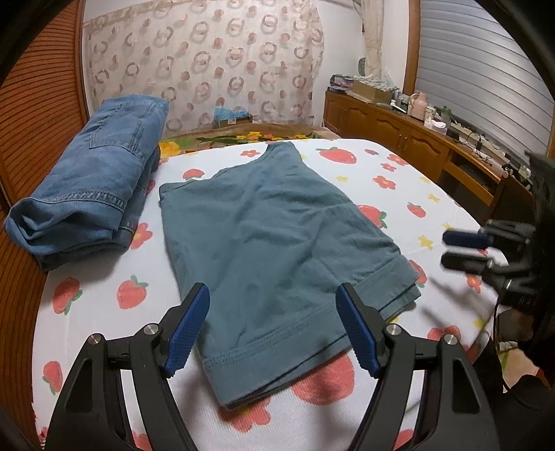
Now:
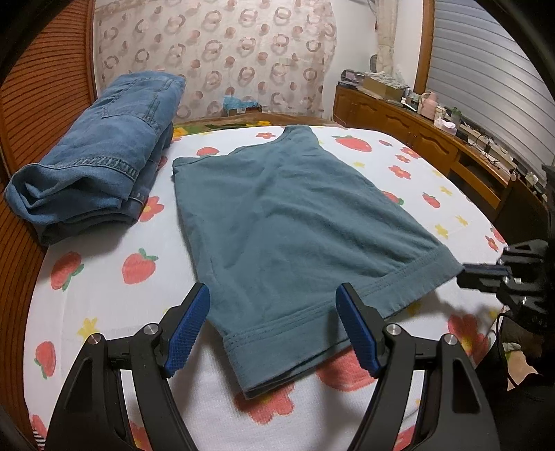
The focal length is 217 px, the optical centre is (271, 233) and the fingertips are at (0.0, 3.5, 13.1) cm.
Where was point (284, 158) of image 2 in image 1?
[266, 179]
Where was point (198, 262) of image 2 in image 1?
[183, 289]
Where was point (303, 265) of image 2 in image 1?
[277, 290]
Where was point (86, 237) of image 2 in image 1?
[83, 264]
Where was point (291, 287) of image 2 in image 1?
[265, 310]
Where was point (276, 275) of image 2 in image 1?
[252, 301]
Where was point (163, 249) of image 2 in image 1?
[153, 276]
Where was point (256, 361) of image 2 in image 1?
[232, 381]
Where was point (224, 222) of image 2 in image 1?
[207, 249]
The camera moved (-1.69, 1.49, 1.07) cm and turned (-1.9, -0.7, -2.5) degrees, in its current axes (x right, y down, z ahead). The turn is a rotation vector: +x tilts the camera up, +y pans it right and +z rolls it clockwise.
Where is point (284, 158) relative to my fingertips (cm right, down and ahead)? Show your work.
Match in image 1: (266, 179)
Lens distortion: too large to triangulate
Estimated depth ≈ 25.5 cm
Right of the camera ≈ 1.6 cm
Down from the camera ≈ -9.2 cm
Offset = (right, down, depth) − fingertips = (1.6, -9.2, 25.5) − (0.0, 3.5, 13.1) = (1.6, -12.7, 12.4) cm
Between the fingers? no
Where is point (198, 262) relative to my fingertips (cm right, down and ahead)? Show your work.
Match in image 1: (183, 289)
Lens distortion: too large to triangulate
Estimated depth ≈ 14.8 cm
Right of the camera ≈ -5.2 cm
Down from the camera ≈ 2.1 cm
Offset = (right, down, depth) − fingertips = (-5.2, 2.1, 14.8) − (0.0, 3.5, 13.1) = (-5.2, -1.4, 1.7) cm
Between the fingers? no
